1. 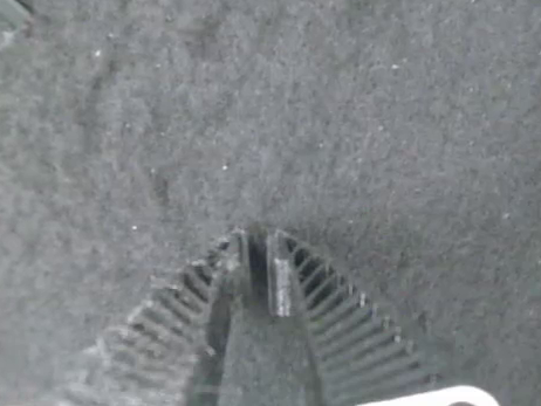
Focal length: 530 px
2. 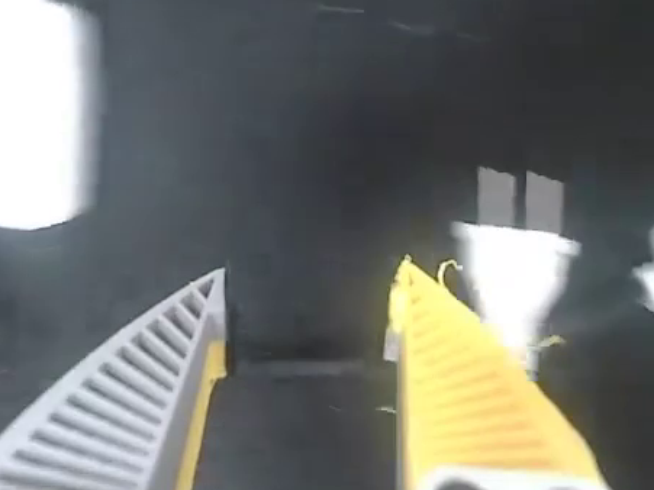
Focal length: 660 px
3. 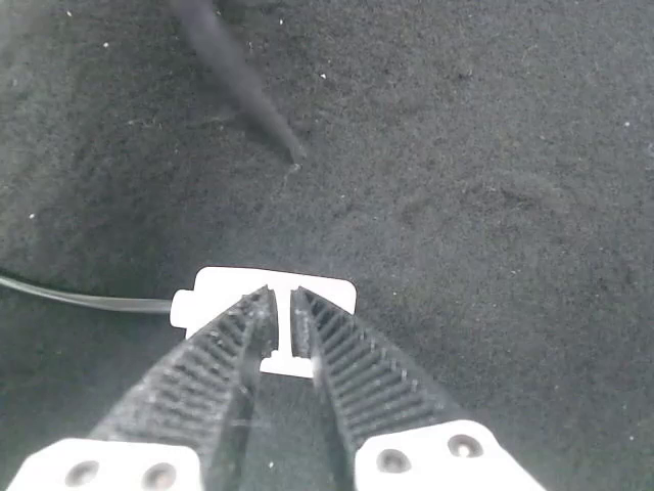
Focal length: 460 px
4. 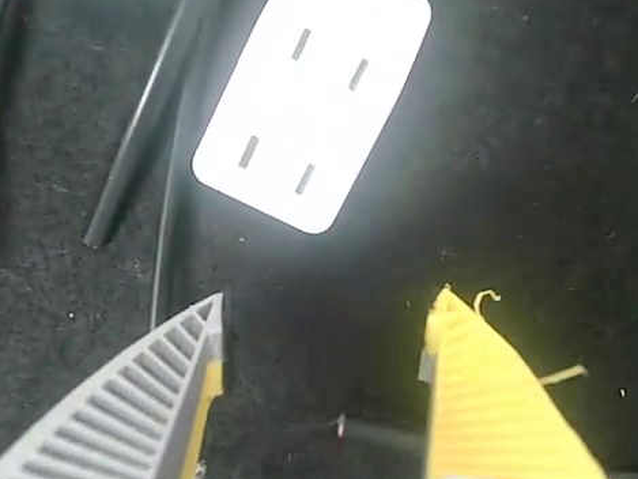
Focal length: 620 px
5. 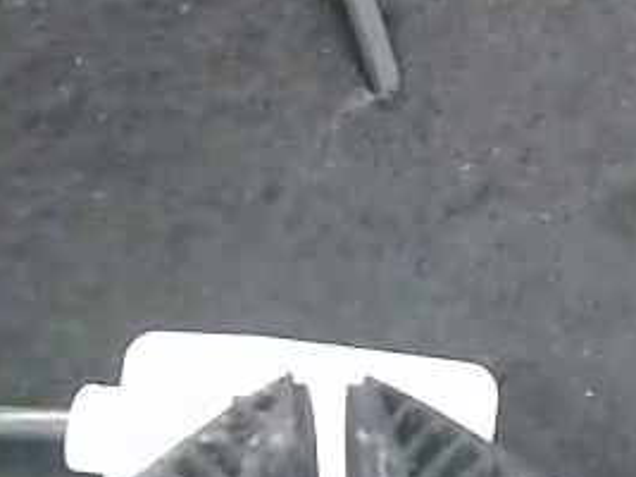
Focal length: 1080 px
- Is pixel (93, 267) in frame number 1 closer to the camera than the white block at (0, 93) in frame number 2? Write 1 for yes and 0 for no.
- 1
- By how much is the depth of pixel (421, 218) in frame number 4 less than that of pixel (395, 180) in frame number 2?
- 27 mm
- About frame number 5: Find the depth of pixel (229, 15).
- 171 mm
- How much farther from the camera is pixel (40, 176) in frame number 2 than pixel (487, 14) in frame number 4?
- 30 mm
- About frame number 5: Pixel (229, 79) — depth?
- 168 mm
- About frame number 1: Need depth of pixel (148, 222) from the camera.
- 126 mm
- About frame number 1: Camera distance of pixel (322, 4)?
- 116 mm
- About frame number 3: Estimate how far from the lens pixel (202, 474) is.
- 72 mm
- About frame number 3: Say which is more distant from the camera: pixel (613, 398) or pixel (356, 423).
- pixel (613, 398)
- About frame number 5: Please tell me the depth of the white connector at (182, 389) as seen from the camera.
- 147 mm
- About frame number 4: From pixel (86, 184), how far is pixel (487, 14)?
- 94 mm
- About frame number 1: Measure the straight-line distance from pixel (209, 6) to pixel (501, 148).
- 73 mm
